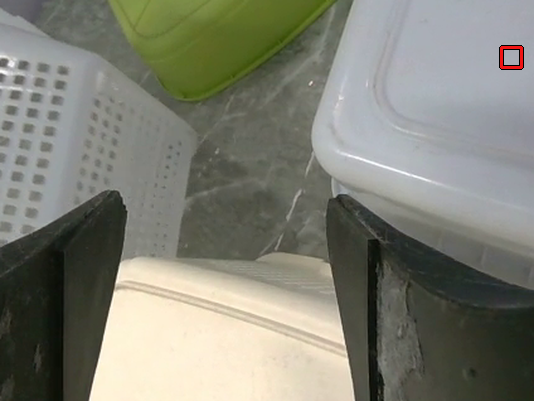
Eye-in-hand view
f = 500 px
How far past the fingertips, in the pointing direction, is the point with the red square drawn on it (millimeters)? 103
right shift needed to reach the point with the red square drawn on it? Yes.
